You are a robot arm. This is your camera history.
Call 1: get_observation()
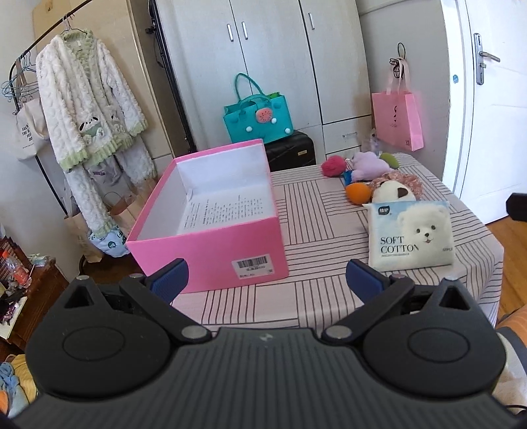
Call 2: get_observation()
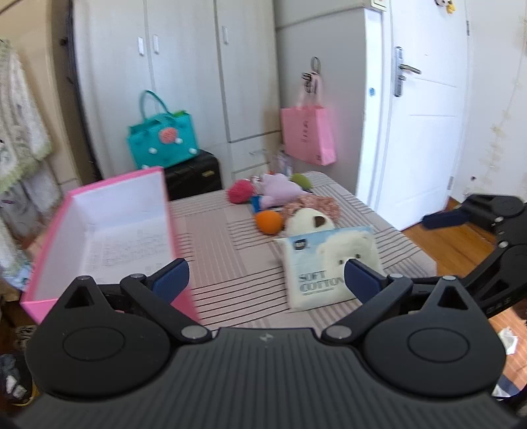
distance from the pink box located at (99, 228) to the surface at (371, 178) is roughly 41 in
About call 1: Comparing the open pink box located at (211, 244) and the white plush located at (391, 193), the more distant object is the white plush.
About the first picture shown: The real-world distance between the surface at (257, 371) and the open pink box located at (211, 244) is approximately 10 in.
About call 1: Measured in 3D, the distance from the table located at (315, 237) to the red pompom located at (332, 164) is 8 in.
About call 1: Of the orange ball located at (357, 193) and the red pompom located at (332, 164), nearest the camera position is the orange ball.
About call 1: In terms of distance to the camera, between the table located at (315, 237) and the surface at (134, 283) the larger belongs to the table located at (315, 237).
